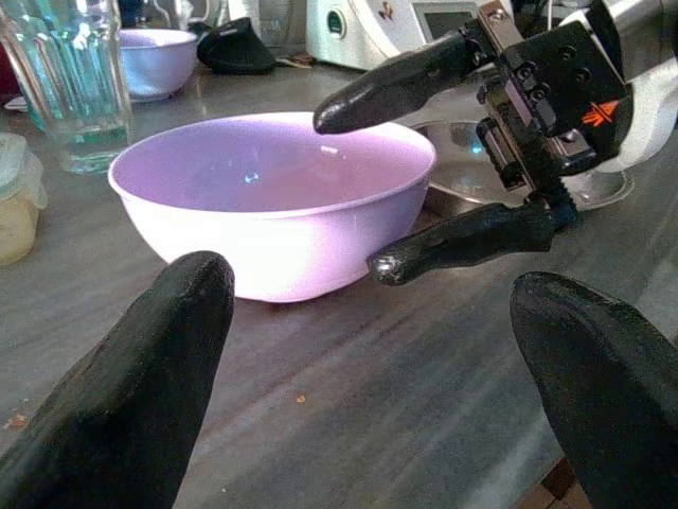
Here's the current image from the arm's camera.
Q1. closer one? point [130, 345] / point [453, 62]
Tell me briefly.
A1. Point [130, 345] is nearer.

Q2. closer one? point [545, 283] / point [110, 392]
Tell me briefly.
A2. Point [110, 392] is nearer.

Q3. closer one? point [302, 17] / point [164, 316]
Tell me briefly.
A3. Point [164, 316] is nearer.

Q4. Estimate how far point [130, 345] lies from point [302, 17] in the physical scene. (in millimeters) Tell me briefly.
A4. About 734 millimeters apart.

